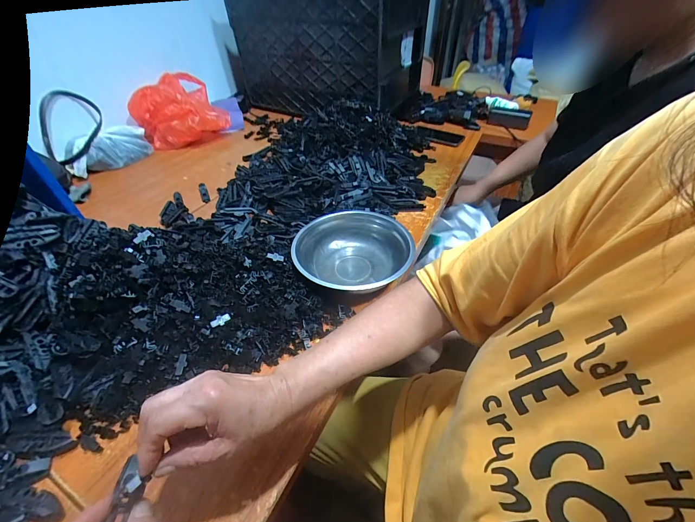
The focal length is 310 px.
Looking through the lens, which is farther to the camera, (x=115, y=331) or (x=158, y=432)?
(x=115, y=331)

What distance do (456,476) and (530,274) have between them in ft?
0.586

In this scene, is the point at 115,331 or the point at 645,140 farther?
the point at 115,331

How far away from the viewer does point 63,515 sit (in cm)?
30.8

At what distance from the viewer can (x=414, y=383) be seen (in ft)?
1.593

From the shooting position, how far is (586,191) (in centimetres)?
20.9

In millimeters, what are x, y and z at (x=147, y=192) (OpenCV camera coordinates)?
(-532, -181, 817)

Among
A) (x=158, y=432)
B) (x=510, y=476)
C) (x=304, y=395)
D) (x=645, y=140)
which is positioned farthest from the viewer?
(x=304, y=395)

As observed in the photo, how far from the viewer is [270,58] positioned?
118.0 centimetres

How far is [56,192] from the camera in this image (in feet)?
1.640

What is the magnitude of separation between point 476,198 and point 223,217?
2.222 feet

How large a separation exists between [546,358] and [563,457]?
0.197ft

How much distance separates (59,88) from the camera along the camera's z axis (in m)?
0.864

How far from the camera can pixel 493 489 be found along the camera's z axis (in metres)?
0.218

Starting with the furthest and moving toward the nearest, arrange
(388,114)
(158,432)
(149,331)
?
(388,114)
(149,331)
(158,432)

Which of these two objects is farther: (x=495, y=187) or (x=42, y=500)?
(x=495, y=187)

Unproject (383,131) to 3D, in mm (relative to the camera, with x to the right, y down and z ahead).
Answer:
(112, -403, 956)

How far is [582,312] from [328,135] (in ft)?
2.736

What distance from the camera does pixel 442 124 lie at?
115.3cm

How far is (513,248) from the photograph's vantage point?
0.269m

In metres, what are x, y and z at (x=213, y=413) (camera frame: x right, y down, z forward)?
(-0.110, 0.125, 0.252)

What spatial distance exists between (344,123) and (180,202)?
504mm

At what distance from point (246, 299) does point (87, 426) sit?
0.764 ft
